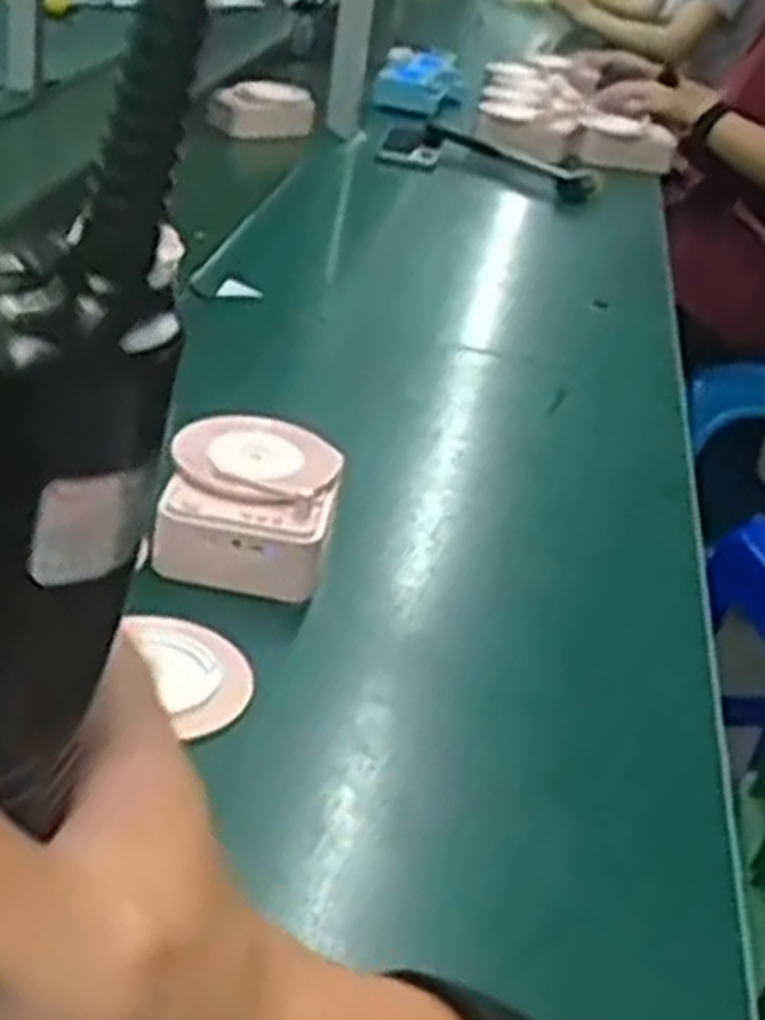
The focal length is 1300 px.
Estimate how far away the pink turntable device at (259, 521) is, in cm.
79.5
